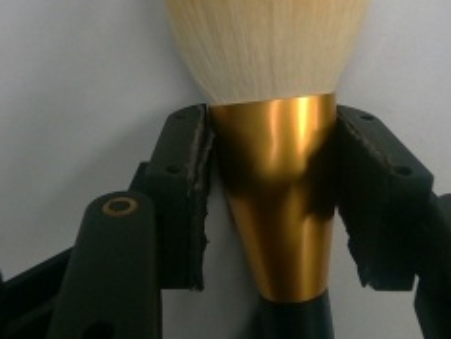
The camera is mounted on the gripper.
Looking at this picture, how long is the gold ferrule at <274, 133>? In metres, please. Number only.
0.041
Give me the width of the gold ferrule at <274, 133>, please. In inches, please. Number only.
0.8
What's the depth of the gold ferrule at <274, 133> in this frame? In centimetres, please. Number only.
7.7
